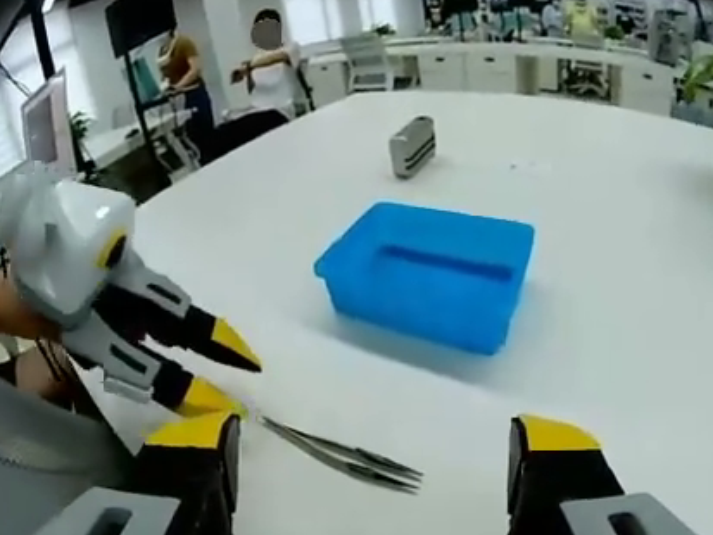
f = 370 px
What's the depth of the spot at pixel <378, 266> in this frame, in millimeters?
375 mm

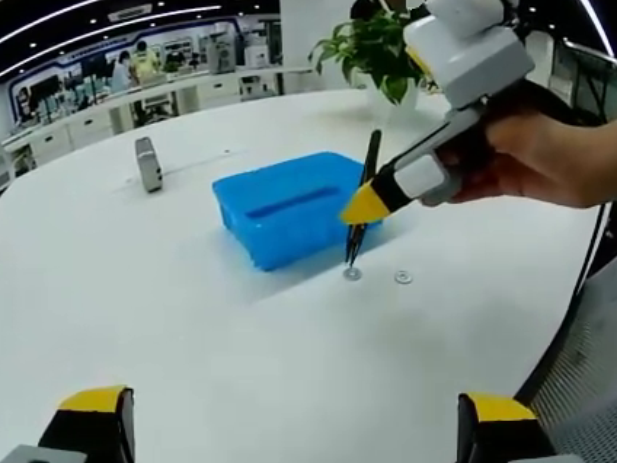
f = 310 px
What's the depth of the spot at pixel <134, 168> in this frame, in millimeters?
554 mm

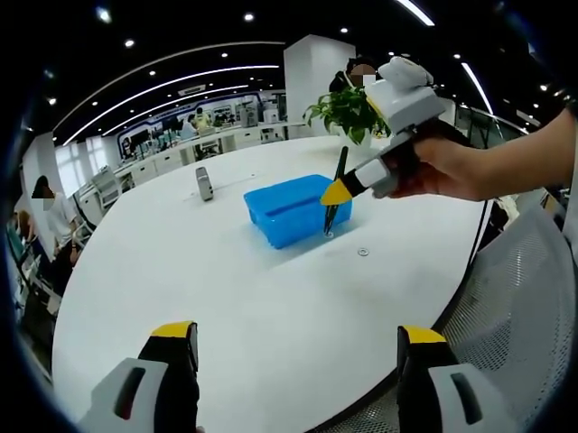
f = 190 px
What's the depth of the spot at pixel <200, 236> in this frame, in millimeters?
325 mm

